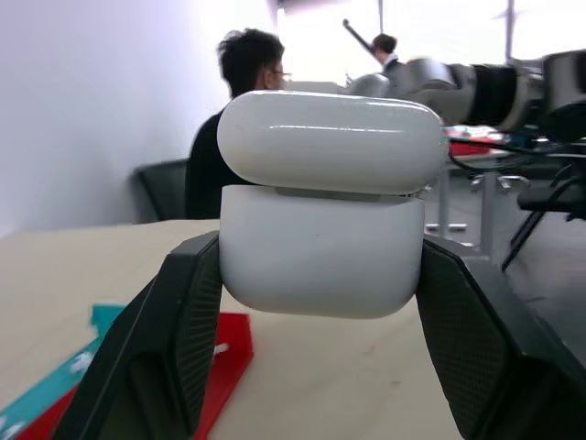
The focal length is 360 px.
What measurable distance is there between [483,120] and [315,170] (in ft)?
1.09

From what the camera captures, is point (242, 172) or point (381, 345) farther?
point (381, 345)

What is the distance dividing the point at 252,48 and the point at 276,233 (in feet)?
3.36

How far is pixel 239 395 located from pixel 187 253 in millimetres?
194

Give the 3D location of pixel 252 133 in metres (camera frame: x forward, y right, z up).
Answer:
(0.078, -0.009, 0.019)

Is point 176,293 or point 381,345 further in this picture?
point 381,345

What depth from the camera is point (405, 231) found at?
0.08 meters

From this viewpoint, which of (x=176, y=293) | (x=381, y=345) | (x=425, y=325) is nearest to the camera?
(x=176, y=293)

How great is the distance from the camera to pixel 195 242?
0.287ft

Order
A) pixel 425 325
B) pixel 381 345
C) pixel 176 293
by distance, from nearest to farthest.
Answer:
pixel 176 293
pixel 425 325
pixel 381 345

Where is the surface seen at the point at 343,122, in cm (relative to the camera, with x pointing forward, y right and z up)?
(7.8, 1.1, 2.1)

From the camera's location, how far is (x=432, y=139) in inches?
3.06

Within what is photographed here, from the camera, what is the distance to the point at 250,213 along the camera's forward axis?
3.39 inches

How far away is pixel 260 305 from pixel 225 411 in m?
0.17

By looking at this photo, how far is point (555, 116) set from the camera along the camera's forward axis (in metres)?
0.31

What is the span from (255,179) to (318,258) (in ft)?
0.08

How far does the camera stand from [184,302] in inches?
2.59

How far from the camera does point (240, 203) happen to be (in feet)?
0.28

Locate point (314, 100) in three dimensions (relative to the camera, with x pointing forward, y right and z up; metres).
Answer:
(0.079, 0.005, 0.026)

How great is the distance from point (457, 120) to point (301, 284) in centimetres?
31.8

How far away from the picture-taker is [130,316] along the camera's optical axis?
0.212 feet

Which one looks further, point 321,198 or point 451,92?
point 451,92

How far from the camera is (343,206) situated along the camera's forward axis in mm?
86
